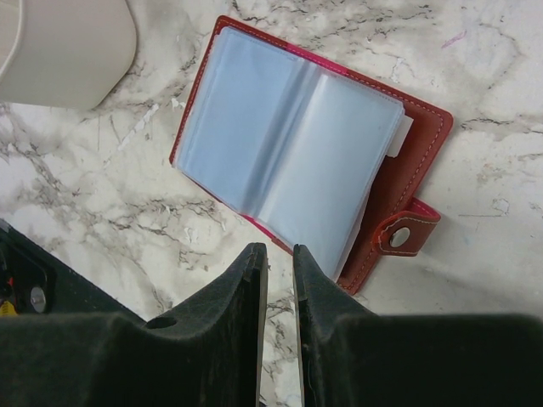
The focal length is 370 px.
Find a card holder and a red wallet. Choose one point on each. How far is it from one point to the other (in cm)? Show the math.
Card holder: pixel (283, 202), depth ~ 20.7 cm
Red wallet: pixel (401, 219), depth ~ 14.6 cm
Difference across the image ~ 4.9 cm
Depth difference = 20.7 - 14.6 = 6.1 cm
Total distance = sqrt(difference across the image**2 + depth difference**2) = sqrt(4.9**2 + 6.1**2) = 7.8 cm
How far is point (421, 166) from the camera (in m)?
0.17
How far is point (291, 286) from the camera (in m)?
0.22
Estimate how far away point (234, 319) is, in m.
0.08
